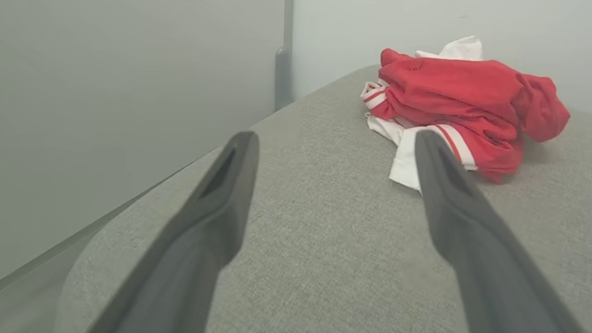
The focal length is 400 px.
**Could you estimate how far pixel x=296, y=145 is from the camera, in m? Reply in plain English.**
From the lens, pixel x=296, y=145 is about 0.390 metres away.

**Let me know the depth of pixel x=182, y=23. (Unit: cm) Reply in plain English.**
Pixel x=182, y=23 sits 67.5 centimetres from the camera.

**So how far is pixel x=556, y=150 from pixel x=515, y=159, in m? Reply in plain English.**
Measured point to point, pixel x=556, y=150 and pixel x=515, y=159 are 0.081 metres apart.

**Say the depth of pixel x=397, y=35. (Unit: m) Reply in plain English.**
The depth of pixel x=397, y=35 is 0.756 metres.

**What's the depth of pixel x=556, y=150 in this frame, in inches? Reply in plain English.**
Looking through the camera, pixel x=556, y=150 is about 14.1 inches away.

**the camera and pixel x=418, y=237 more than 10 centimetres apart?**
Yes

